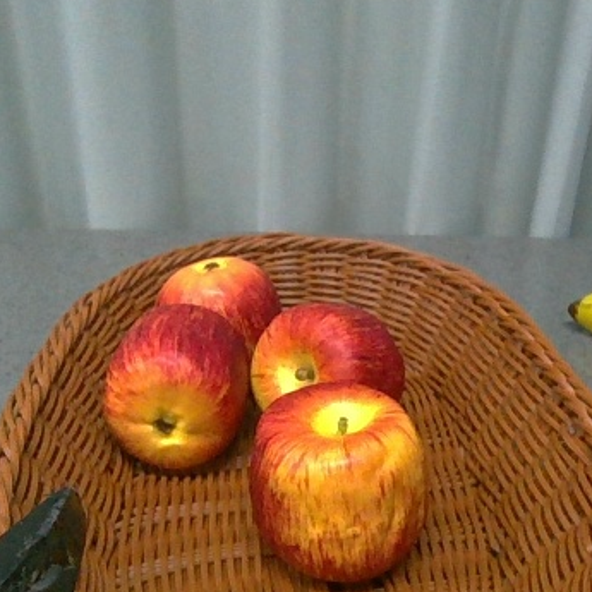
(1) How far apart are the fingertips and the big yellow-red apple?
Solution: 0.137 metres.
